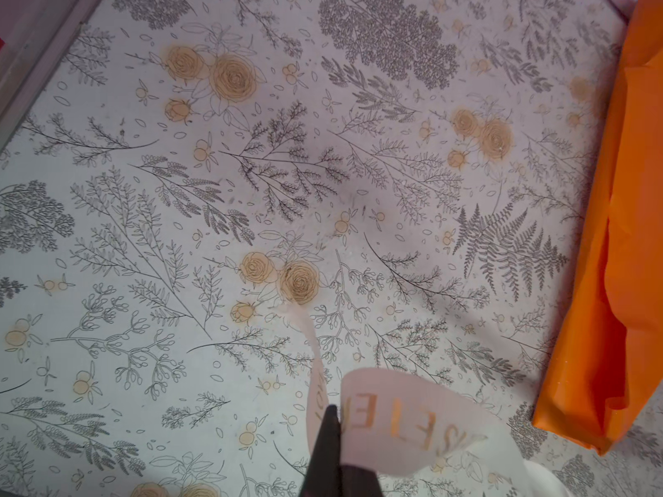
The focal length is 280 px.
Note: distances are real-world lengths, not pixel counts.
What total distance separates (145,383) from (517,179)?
422 mm

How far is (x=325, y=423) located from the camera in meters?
0.081

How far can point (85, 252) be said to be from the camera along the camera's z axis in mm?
232

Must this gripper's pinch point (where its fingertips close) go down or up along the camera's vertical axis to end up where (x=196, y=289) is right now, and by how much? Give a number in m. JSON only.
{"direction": "up", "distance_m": 0.021}

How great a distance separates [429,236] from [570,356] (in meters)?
0.200

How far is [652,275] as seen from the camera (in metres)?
0.295

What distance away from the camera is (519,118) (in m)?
0.320

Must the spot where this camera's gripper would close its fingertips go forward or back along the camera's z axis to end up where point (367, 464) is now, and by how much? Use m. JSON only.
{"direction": "back", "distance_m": 0.026}

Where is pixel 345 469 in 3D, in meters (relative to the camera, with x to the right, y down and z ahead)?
(0.004, 0.050, 0.065)

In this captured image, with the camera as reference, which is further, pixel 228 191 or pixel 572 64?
pixel 572 64

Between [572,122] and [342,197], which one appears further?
[572,122]

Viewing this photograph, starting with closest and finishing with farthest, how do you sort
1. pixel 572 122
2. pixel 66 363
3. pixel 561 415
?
pixel 66 363 < pixel 561 415 < pixel 572 122

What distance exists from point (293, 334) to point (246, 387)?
5.9cm

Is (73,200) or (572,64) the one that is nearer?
(73,200)

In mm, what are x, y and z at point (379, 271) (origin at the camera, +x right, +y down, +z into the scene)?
(49, 23, 280)

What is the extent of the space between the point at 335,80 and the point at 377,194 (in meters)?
0.112

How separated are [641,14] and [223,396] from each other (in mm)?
620

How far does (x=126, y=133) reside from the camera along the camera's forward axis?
24.2cm

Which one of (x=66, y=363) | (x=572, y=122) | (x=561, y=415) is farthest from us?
(x=572, y=122)

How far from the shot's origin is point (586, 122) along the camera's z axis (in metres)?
0.339

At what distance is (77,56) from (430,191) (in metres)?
0.328

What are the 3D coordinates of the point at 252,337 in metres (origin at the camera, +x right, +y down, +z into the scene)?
(-0.072, 0.077, 0.254)

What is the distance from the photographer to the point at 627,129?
0.297m

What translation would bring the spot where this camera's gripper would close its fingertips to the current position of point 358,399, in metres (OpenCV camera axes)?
(0.006, -0.011, -0.009)

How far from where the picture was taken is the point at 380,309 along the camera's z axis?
10.94 inches

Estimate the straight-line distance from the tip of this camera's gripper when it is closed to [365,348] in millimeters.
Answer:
188

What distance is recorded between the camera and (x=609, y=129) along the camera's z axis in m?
0.318
